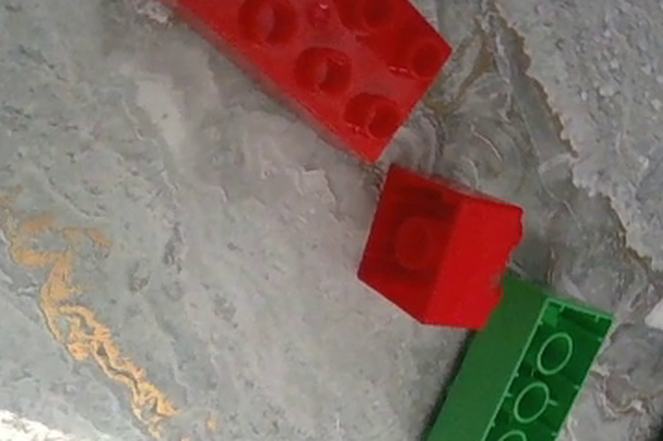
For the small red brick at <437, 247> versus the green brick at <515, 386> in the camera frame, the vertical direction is up.
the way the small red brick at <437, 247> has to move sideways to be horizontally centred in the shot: left.
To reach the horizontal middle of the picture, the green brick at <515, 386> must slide left.
